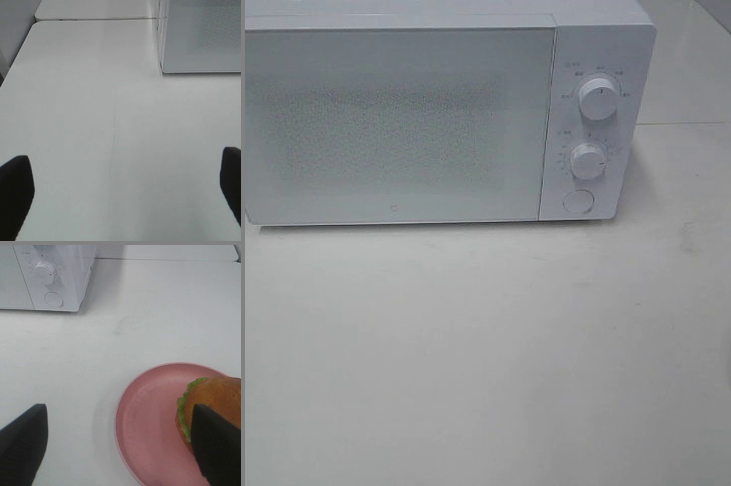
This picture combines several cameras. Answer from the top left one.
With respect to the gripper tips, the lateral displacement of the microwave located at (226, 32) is 18 cm right.
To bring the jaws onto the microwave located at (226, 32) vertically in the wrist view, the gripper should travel 4 cm up.
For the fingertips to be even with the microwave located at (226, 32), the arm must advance 38 cm.
